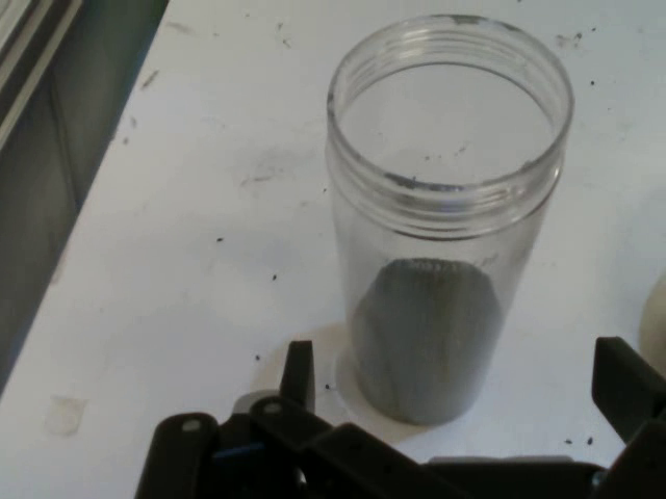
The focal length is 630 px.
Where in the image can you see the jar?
(446,217)

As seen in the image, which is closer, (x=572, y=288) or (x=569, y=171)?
(x=572, y=288)

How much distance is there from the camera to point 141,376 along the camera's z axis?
12.55 inches

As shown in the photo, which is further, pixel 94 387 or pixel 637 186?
pixel 637 186

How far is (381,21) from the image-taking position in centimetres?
44.7

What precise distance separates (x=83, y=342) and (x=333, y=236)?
144 mm

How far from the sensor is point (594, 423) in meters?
0.289

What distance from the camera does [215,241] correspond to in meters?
0.359

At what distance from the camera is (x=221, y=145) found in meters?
0.398

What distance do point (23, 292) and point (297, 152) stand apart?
1.345 feet

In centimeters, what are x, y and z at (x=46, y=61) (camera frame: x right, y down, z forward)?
(-24.7, -16.3, 54.8)

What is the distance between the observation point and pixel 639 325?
31.2 cm

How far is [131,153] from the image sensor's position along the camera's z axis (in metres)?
0.401

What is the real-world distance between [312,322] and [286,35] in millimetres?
226

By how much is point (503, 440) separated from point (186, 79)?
30.6 cm

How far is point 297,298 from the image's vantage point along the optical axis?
0.334m

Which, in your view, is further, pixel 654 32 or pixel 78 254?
pixel 654 32

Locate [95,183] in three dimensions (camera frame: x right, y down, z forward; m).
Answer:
(-0.146, -0.042, 0.390)
